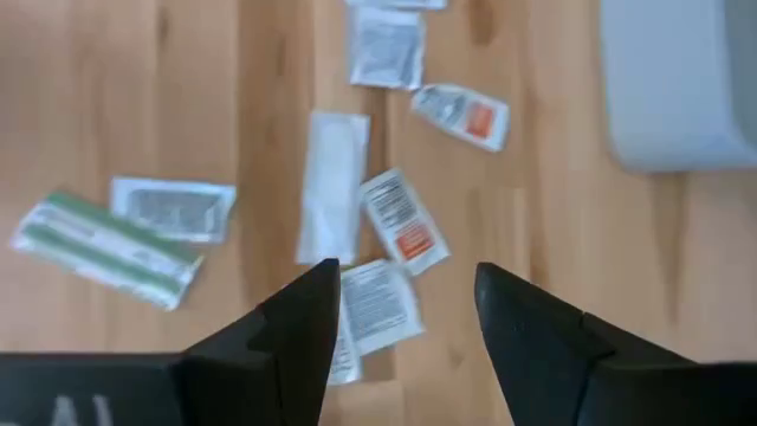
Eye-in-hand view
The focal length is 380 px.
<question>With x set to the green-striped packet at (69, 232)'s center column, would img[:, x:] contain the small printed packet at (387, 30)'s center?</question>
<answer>yes</answer>
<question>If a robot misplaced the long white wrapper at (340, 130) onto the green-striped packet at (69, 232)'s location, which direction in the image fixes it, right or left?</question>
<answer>right</answer>
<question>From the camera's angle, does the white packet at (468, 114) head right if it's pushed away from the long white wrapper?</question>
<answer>yes</answer>
